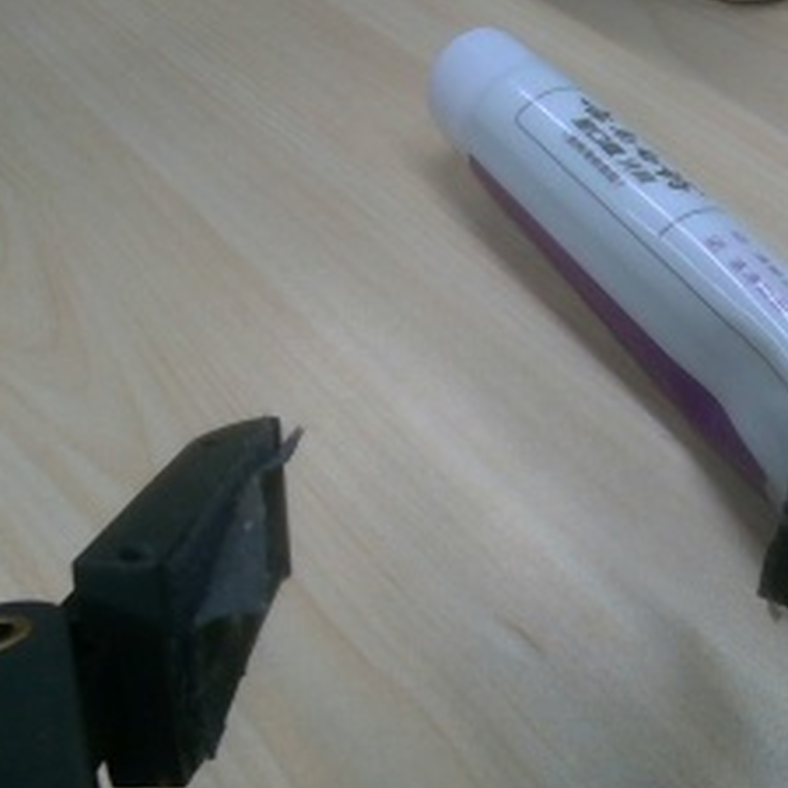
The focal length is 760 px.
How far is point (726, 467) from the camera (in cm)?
14.9
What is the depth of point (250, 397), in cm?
16.2
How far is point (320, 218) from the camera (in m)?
0.19
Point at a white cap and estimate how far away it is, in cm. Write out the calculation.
Pixel: (485, 54)
Edges: (434, 122), (506, 36)
Size in the image = sqrt((506 - 434)^2 + (122 - 36)^2) = 112 px
True size: about 2.5 cm
Depth = focal length * true size / size in the image = 760 * 2.5 / 112 = 17.0 cm
